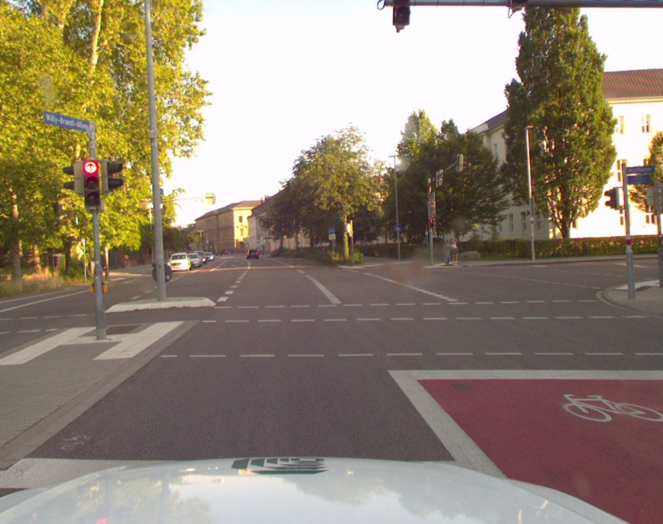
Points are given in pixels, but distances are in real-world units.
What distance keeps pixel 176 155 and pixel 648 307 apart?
3219cm

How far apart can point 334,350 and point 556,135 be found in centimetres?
3667

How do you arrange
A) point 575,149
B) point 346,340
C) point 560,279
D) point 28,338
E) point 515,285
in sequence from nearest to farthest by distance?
point 346,340 < point 28,338 < point 515,285 < point 560,279 < point 575,149

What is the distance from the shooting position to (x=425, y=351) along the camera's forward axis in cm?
835

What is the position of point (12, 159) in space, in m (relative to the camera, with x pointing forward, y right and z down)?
(23.03, -13.89, -4.38)

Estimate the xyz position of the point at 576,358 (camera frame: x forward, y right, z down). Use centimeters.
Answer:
(795, 317, 125)

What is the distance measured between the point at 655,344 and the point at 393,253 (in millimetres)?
42553

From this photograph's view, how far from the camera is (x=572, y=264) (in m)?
32.2

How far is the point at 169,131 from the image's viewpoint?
36762mm

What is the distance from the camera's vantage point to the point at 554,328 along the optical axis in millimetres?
10886

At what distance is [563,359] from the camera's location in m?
7.86

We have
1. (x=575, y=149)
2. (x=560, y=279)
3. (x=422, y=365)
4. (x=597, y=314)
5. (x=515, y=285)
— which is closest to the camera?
(x=422, y=365)

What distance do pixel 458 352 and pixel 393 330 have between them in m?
2.37

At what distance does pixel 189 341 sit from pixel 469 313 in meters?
6.74

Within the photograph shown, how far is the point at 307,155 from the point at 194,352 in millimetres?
43495

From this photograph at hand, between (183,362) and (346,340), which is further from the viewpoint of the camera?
(346,340)

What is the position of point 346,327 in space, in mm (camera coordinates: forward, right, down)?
(10858, 208, 1210)

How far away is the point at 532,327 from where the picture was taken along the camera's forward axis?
35.9 feet

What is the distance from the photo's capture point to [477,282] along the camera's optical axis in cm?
2242

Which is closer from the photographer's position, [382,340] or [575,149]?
[382,340]

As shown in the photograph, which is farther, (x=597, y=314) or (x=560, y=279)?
(x=560, y=279)

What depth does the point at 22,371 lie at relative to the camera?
730 cm

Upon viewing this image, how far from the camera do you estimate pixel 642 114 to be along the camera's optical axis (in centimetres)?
5442
